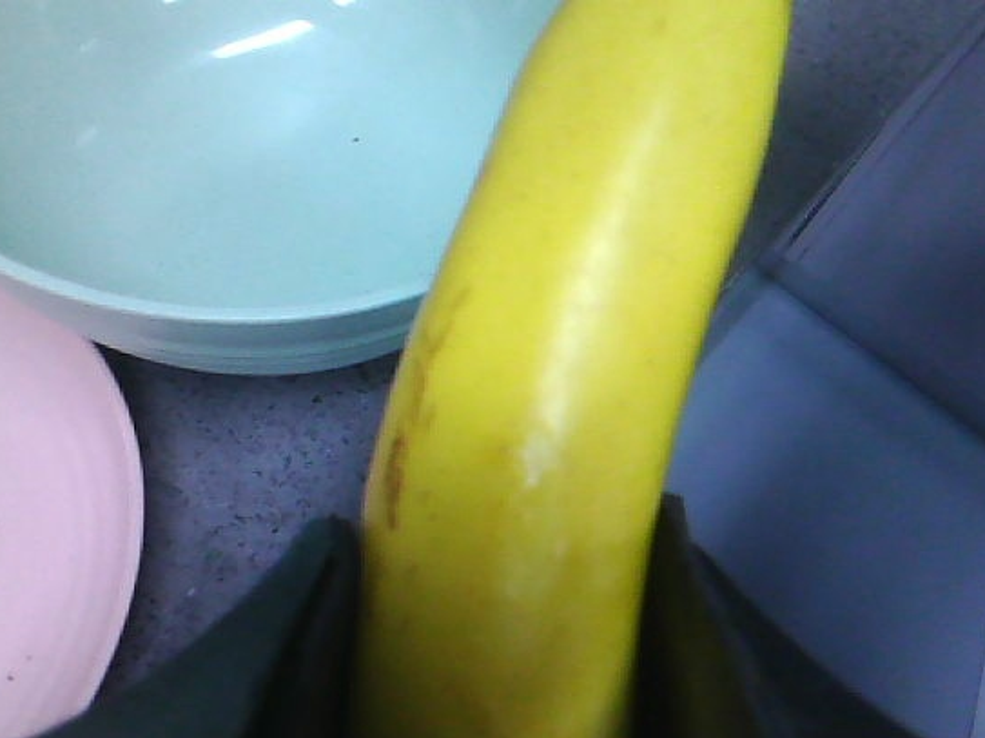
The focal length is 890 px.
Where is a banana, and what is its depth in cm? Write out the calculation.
Position in the image: (550, 417)
Edges: (393, 391), (670, 456)
Size in the image = sqrt((670 - 393)^2 + (456 - 391)^2) = 285 px
Physical size: about 3.6 cm
Distance from the camera = focal length * physical size / size in the image = 890 * 3.6 / 285 = 11.2 cm
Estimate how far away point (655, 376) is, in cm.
10.9
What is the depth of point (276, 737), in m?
0.08
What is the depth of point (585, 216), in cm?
10.7
